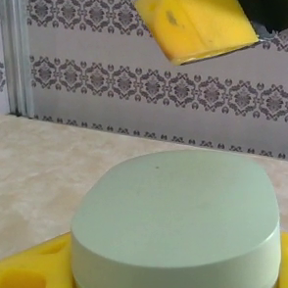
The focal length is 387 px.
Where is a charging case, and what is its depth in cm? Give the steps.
Location: (176, 240)
Edges: (70, 248), (281, 248)
Apparent size = 281 − 70 = 211 px
True size ≈ 4.0 cm
Distance from the camera = focal length × true size / apparent size = 387 × 4.0 / 211 = 7.3 cm
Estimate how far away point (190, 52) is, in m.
0.144
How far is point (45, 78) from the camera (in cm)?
82.6
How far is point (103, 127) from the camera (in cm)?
83.0
